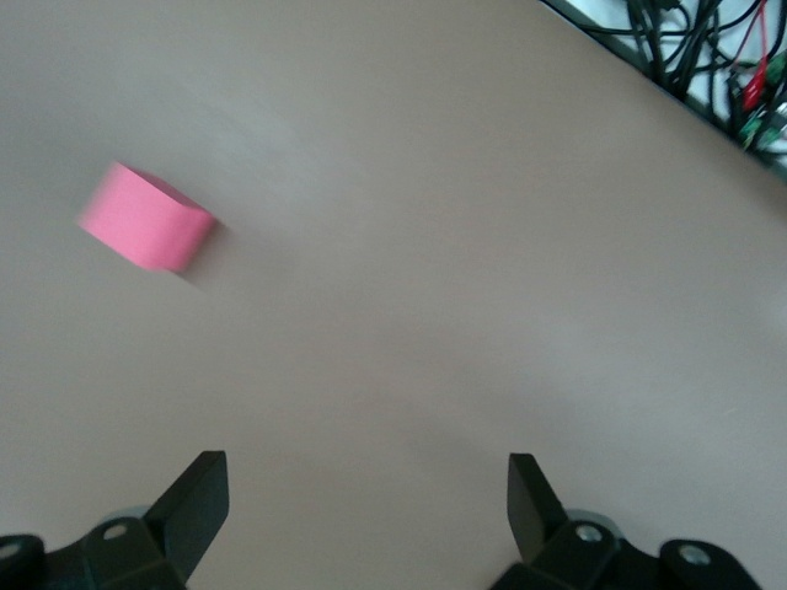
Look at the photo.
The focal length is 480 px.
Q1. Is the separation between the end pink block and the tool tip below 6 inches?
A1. Nope

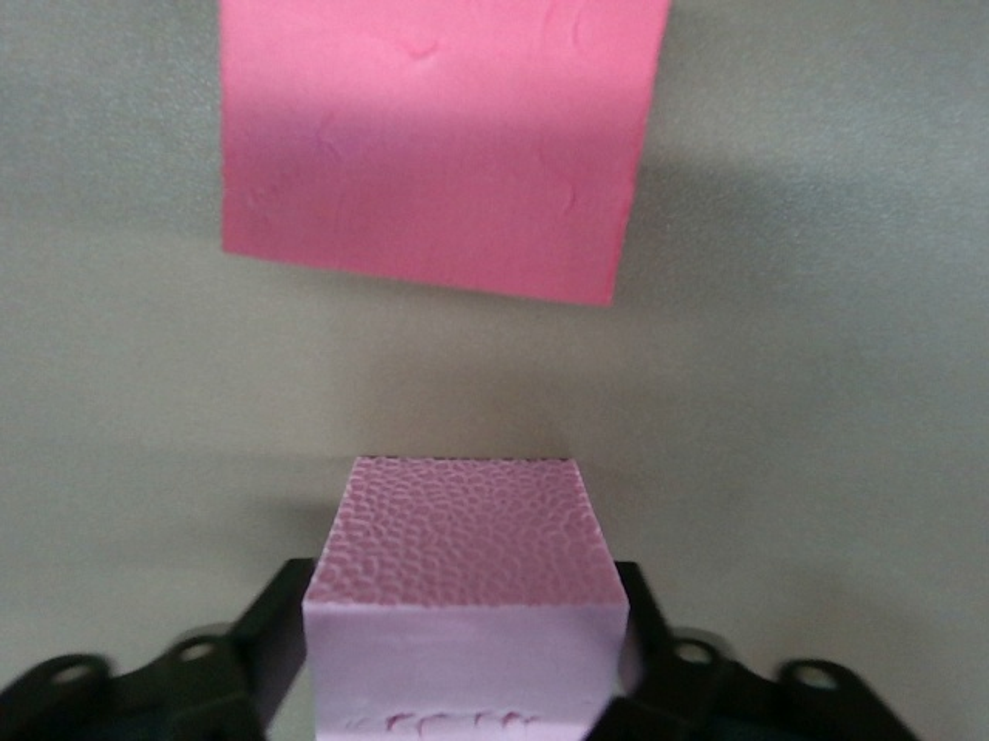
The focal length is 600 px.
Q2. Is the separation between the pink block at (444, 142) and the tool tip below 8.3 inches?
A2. Yep

